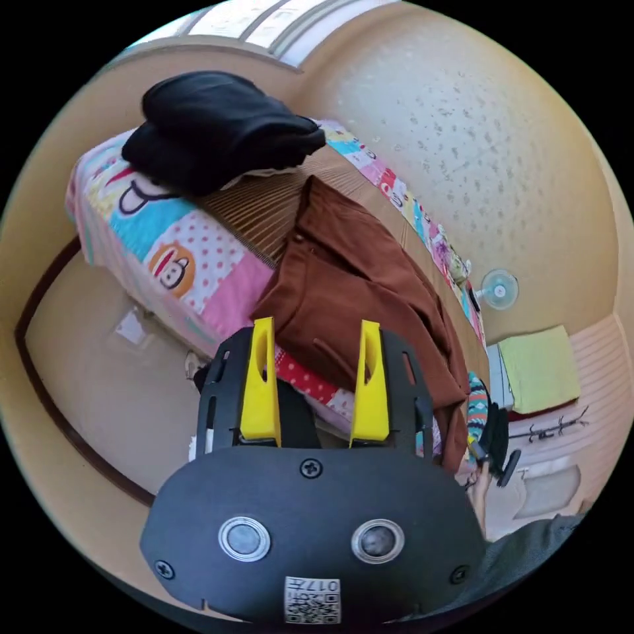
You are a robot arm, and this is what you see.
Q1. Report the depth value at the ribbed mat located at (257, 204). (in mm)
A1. Somewhere near 310 mm.

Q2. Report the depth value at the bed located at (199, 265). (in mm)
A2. Somewhere near 217 mm.

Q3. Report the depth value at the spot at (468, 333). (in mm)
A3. Somewhere near 1026 mm.

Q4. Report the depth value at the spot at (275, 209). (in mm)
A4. Somewhere near 331 mm.

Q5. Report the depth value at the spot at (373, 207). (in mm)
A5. Somewhere near 649 mm.

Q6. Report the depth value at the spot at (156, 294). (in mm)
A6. Somewhere near 214 mm.

